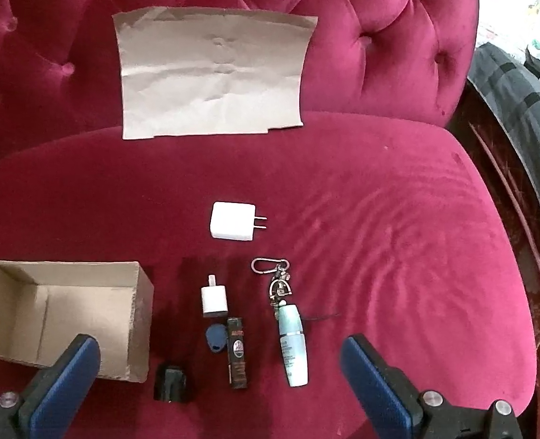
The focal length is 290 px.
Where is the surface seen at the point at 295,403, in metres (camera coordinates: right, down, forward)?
(0.035, 0.197, 0.272)

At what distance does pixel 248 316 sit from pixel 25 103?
1.869 ft

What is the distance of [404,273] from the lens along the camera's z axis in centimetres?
36.7

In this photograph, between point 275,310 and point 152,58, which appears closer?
point 275,310

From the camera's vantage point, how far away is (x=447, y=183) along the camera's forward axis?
468 millimetres

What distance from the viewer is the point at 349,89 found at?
0.51m

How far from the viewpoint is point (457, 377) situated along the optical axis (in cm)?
29.5

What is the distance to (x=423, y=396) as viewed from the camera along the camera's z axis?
69 mm

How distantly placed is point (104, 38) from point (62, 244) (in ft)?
1.12

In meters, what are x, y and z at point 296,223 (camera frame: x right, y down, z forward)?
(0.036, 0.005, 0.388)

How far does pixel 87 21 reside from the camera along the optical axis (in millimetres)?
330

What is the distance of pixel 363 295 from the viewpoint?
346 millimetres

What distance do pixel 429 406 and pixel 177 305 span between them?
0.30 meters

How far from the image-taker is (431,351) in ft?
1.03

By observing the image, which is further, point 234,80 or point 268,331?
point 234,80

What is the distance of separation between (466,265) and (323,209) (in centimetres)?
25.4

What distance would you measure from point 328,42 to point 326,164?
0.23 meters

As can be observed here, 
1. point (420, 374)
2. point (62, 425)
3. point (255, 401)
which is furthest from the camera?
point (420, 374)

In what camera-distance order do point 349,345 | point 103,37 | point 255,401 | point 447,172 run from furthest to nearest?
point 447,172
point 103,37
point 255,401
point 349,345

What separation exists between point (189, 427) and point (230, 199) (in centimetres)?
29.3

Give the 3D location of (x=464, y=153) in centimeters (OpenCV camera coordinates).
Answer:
(43.3, -15.5, 53.2)

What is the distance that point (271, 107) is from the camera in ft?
1.60

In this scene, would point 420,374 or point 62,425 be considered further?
point 420,374
